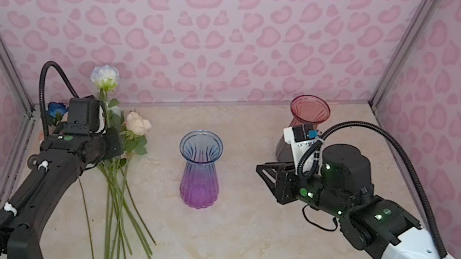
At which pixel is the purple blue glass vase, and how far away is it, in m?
(201, 150), 0.895 m
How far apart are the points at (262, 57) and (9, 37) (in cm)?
75.3
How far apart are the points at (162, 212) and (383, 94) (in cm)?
82.7
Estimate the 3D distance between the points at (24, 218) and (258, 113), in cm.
88.0
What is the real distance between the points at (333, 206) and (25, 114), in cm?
105.5
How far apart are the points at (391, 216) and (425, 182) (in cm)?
60.5
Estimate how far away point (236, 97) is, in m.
1.26
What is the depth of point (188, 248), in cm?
91.5
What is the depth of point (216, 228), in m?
0.95
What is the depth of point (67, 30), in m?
1.05
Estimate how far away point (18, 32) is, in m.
1.05
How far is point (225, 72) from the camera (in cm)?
117.1
